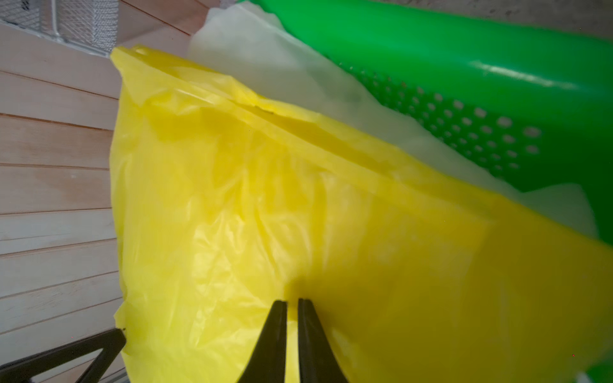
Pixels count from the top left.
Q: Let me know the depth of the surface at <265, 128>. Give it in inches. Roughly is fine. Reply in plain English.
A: Relative to the camera, the surface at <265, 128> sits at a depth of 4 inches.
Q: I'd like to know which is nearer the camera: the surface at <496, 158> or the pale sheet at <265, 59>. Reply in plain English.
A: In this photo, of the surface at <496, 158> and the pale sheet at <265, 59>, the one closer to the camera is the surface at <496, 158>.
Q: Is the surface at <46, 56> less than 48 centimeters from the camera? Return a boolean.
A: true
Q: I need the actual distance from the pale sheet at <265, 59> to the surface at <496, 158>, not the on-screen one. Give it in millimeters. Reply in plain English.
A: The vector from the pale sheet at <265, 59> to the surface at <496, 158> has a length of 115 millimeters.
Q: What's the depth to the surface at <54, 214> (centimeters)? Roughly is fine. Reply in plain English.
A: The surface at <54, 214> lies at roughly 35 centimeters from the camera.
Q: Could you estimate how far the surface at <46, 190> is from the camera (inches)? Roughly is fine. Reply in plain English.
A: In this image, the depth of the surface at <46, 190> is roughly 13 inches.
